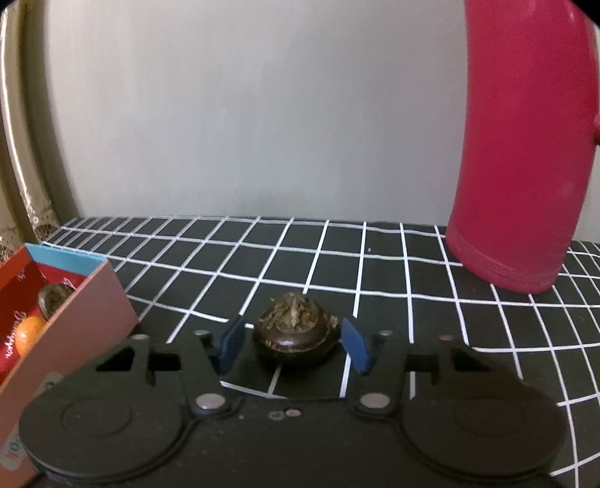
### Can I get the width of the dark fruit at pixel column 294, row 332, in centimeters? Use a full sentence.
Side to side, the width of the dark fruit at pixel column 294, row 332 is about 4.2 centimeters.

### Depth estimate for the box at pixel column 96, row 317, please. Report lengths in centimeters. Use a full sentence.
By my estimate, the box at pixel column 96, row 317 is 13.8 centimeters from the camera.

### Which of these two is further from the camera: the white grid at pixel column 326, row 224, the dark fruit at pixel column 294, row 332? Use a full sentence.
Between the dark fruit at pixel column 294, row 332 and the white grid at pixel column 326, row 224, the one that lies farther from the camera is the white grid.

